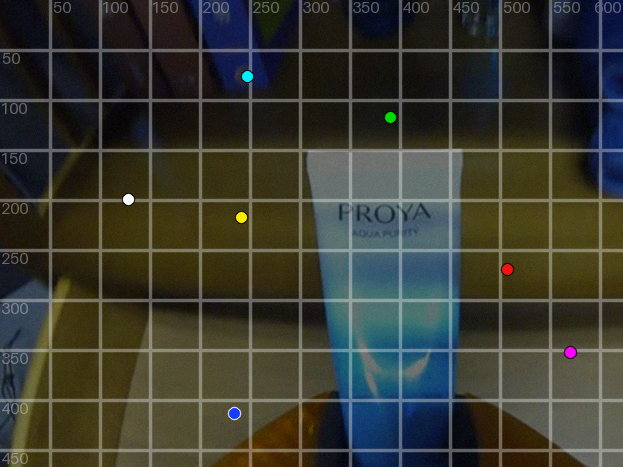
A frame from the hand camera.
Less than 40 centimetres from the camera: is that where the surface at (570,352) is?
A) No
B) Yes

B) Yes

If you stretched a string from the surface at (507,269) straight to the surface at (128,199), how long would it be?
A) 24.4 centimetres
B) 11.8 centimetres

A) 24.4 centimetres

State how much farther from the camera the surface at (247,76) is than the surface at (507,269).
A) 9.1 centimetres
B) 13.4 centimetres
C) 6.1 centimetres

B) 13.4 centimetres

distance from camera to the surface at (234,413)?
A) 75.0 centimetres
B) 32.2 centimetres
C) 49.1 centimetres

B) 32.2 centimetres

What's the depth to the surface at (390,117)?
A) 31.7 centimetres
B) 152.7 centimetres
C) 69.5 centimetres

A) 31.7 centimetres

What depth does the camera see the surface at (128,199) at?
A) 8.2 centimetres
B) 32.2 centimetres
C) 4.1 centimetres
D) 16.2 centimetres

B) 32.2 centimetres

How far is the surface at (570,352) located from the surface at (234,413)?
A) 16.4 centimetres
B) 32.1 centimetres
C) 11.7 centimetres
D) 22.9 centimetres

D) 22.9 centimetres

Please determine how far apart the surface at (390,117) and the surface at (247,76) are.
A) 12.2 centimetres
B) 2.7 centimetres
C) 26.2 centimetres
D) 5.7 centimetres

A) 12.2 centimetres

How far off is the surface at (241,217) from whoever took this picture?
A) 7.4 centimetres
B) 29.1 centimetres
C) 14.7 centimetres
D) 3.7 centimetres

B) 29.1 centimetres

